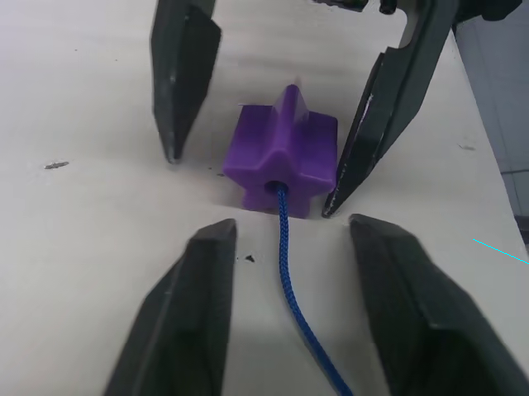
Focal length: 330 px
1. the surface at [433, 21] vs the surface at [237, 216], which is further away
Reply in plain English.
I'd go with the surface at [237, 216].
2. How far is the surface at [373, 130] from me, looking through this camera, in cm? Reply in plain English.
Depth: 9.4 centimetres.
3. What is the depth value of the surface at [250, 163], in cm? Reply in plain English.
That's 9.1 centimetres.
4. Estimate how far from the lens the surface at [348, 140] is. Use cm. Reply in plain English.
I'd say 9.9 centimetres.
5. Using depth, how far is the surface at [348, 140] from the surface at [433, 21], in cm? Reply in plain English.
Around 3.8 centimetres.
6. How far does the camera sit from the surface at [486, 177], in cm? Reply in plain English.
That's 12.0 centimetres.
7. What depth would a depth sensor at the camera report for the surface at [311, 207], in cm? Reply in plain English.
The camera is 11.0 centimetres from the surface at [311, 207].
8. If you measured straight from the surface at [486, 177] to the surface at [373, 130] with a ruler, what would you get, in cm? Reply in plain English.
Looks like 5.8 centimetres.
